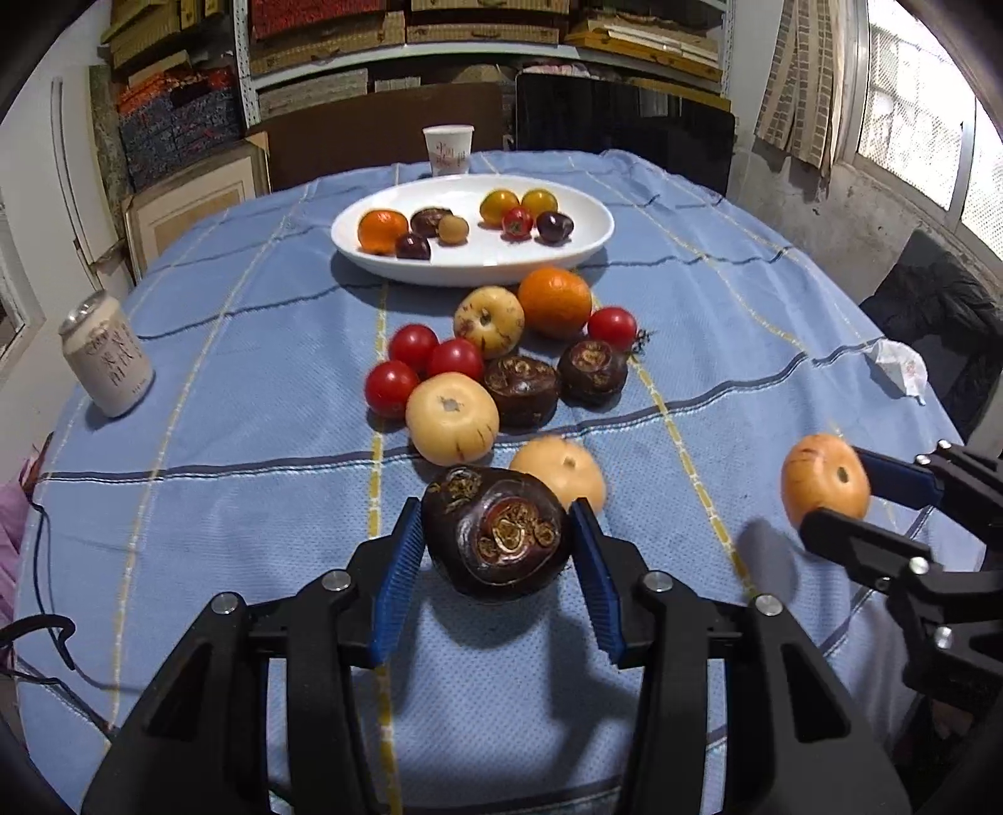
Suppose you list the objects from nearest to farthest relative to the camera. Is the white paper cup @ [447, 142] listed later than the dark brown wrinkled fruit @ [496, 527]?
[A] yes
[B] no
[A] yes
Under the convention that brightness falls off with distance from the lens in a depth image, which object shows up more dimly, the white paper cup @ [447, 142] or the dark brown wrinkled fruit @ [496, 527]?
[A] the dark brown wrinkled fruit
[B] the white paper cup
[B] the white paper cup
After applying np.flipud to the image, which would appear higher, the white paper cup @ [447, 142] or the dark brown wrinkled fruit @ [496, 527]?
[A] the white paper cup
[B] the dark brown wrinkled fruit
[B] the dark brown wrinkled fruit
